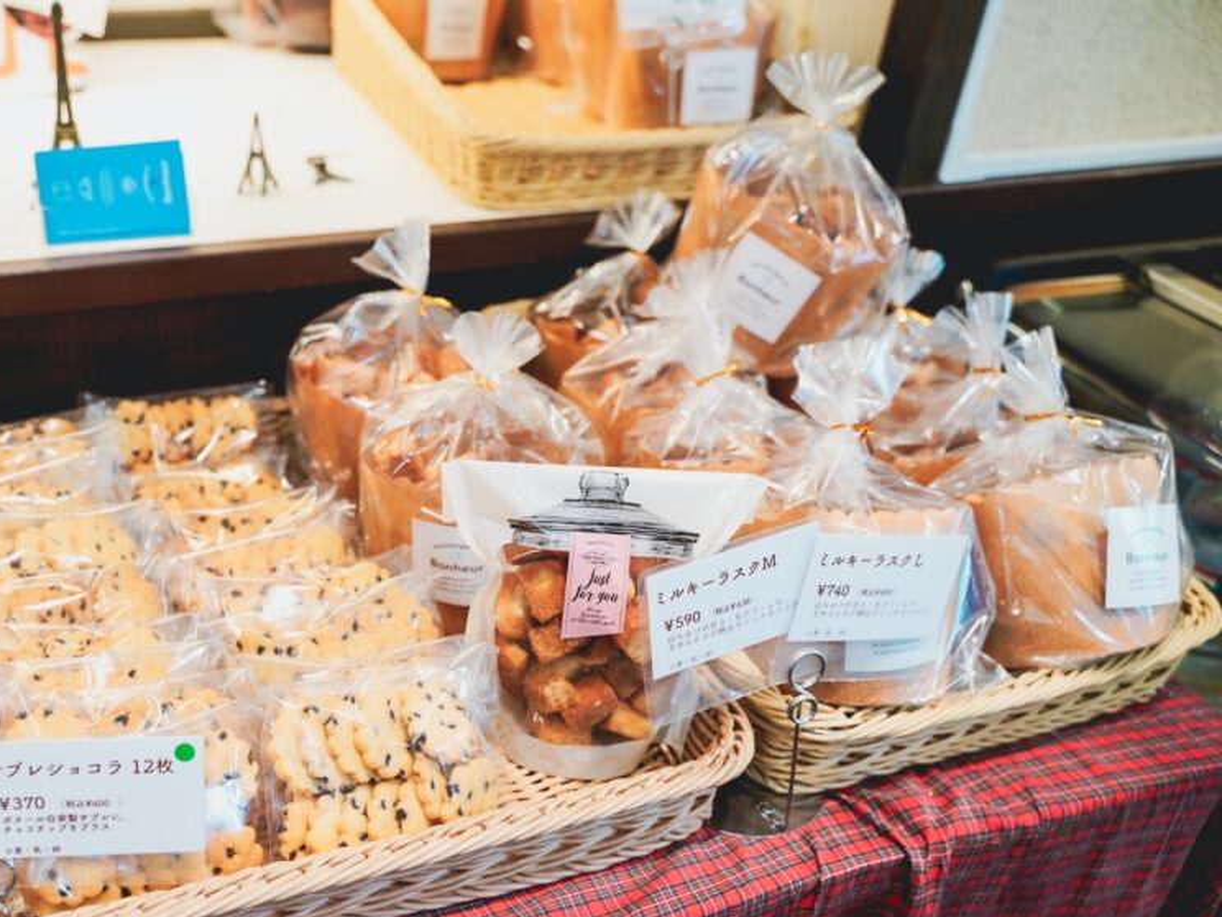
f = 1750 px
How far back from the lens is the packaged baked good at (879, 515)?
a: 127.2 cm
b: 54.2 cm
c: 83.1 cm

c

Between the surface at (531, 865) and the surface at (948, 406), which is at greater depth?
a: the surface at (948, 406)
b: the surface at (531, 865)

a

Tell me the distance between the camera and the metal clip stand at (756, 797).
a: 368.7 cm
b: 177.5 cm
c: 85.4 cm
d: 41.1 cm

c

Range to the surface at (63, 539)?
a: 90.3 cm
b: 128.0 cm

a

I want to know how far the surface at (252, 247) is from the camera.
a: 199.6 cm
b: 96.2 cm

b

